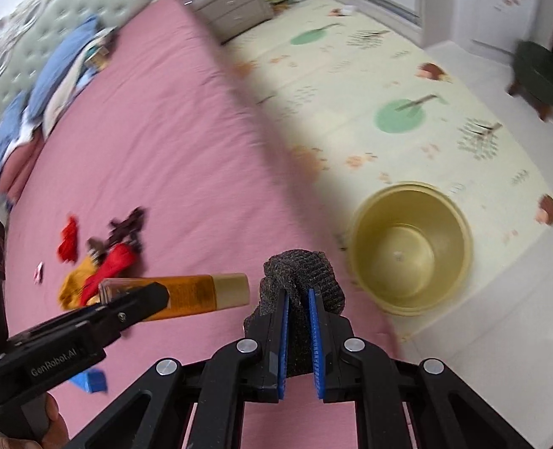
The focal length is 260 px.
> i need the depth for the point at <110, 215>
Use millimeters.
471mm, roughly.
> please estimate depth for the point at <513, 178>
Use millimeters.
I'd say 622mm.
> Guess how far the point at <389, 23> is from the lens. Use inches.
That's 37.5in.
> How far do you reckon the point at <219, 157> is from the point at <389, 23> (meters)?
1.290m
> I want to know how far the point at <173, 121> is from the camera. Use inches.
Depth: 18.6in.
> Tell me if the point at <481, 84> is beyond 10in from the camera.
yes
